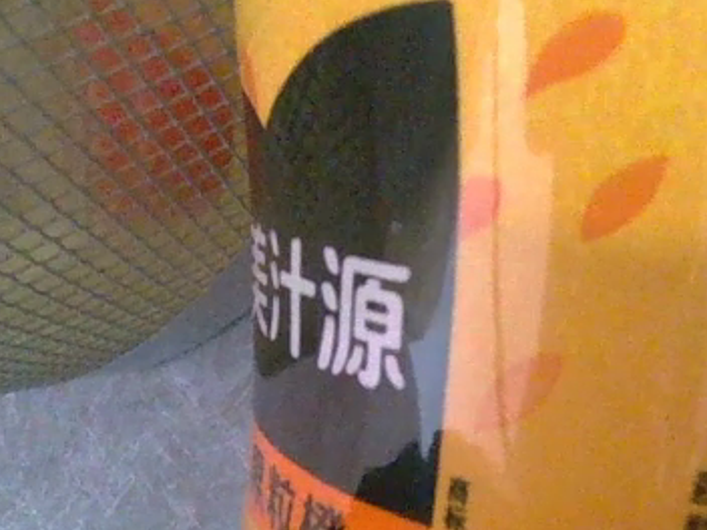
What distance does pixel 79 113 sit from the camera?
80 millimetres

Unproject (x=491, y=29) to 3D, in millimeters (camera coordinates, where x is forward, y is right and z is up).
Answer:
(47, 8, 14)

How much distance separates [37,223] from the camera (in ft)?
0.290

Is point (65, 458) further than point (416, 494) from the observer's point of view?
Yes

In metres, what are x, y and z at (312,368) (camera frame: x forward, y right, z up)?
(0.058, -0.003, -0.008)

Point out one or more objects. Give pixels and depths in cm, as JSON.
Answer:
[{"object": "orange juice bottle", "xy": [607, 306], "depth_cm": 4.7}]

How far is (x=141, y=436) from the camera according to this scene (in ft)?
0.540

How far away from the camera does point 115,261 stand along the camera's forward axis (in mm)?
101

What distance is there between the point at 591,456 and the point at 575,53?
0.99 inches

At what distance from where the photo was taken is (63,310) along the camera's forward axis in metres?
0.105

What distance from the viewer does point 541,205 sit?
4.8 cm

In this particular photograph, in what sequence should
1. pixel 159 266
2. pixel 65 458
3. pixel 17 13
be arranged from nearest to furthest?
pixel 17 13 < pixel 159 266 < pixel 65 458

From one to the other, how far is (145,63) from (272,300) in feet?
0.104

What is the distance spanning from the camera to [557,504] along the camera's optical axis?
0.050m

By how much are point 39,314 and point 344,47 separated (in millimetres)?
66

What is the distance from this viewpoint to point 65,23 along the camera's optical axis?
7.3 centimetres

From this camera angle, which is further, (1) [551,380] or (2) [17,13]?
(2) [17,13]
